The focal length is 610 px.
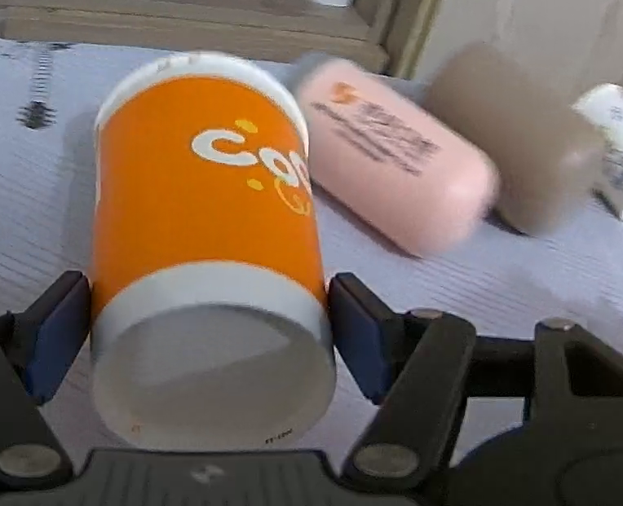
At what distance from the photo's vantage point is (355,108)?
0.290 m

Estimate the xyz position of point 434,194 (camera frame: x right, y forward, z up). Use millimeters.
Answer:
(58, 280, 26)

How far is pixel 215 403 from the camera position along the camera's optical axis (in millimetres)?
138

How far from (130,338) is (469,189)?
20.1 cm

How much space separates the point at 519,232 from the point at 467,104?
84mm

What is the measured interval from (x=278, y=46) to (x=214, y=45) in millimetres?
78

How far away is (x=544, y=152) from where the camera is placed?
0.315m

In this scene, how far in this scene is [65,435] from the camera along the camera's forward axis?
18.9 cm

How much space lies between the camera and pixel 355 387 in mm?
244

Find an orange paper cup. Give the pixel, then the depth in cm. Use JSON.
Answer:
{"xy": [204, 201], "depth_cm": 14.3}

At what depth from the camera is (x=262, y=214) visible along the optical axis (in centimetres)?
14.6

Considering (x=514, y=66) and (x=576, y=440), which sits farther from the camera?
(x=514, y=66)

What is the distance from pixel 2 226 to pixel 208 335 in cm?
16.3

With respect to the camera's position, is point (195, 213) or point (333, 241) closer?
point (195, 213)

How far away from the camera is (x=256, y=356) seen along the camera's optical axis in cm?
13.1

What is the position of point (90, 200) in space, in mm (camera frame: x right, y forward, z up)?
(-103, 271, 23)

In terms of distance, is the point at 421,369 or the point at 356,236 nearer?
the point at 421,369

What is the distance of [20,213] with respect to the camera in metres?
0.251
